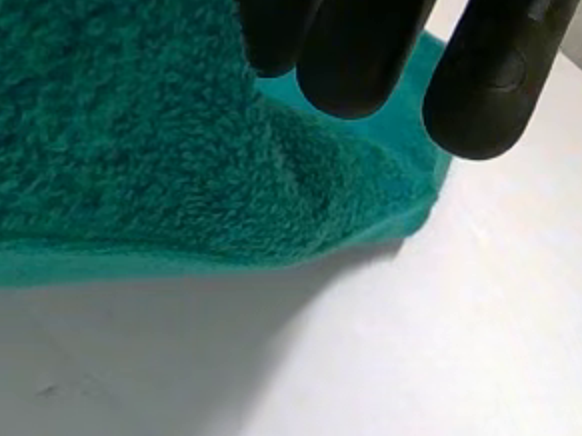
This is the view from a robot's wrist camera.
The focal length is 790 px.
When the point at (493,257) and the point at (347,303) are compared by distance to the camera, the closer is the point at (347,303).
When the point at (577,209) and the point at (375,359) are compared by distance to the camera, the closer is the point at (375,359).
When the point at (451,233) and the point at (375,377) are compared by distance to the camera, the closer is the point at (375,377).
In camera coordinates, the point at (417,341) has a depth of 255 mm.
A string stretched from the point at (577,209) to the point at (451,233) would measure 135 mm.
